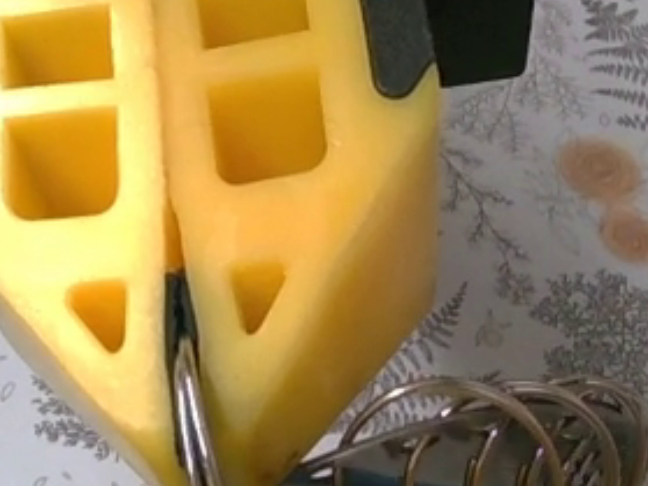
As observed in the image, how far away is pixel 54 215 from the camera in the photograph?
3.58 inches

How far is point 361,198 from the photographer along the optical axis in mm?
80

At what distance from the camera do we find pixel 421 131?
82 mm

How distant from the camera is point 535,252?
1.340ft

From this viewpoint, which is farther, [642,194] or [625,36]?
[625,36]

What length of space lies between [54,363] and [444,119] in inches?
15.34

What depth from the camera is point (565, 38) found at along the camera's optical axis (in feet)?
1.658

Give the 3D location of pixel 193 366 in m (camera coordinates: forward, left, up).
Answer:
(0.075, 0.011, -0.010)

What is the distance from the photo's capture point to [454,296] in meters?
0.388

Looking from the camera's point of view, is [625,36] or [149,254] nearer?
[149,254]

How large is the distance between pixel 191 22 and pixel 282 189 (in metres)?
0.019

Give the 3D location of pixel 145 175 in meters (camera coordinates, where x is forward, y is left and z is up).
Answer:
(0.081, 0.016, 0.006)

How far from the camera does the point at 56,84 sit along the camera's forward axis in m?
0.084

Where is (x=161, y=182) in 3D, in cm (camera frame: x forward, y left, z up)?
(8.1, 1.5, 0.5)

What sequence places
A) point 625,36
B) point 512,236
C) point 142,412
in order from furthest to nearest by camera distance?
point 625,36, point 512,236, point 142,412

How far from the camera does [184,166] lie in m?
0.081

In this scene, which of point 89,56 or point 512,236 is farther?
point 512,236

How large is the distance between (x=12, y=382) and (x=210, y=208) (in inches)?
11.33

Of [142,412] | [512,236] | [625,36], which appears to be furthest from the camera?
[625,36]

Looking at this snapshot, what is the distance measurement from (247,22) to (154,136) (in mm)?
16

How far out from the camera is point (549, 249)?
1.343ft

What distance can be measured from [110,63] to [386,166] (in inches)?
1.21
